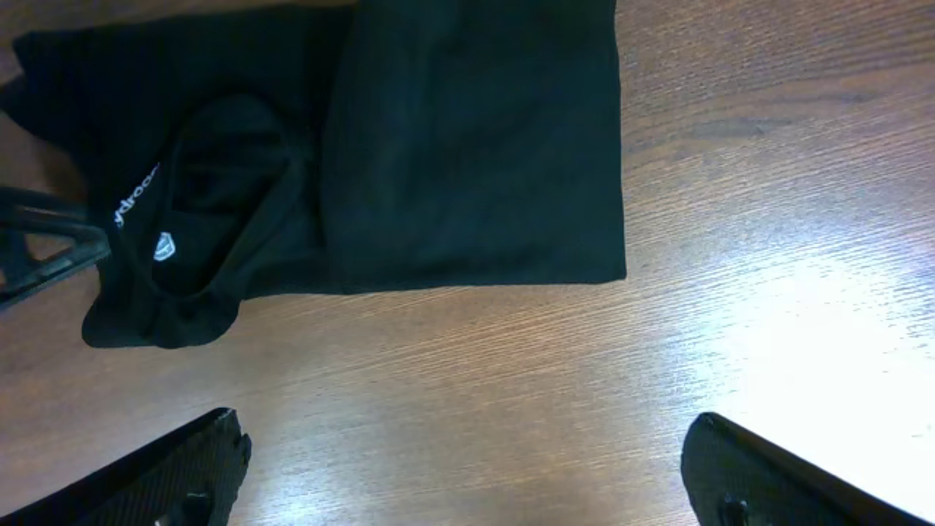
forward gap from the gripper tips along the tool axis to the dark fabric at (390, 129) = 18 centimeters
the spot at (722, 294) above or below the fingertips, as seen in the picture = above
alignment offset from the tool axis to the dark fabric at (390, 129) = 4 centimeters to the left and 3 centimeters up
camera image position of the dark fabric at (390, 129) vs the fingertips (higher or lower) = higher
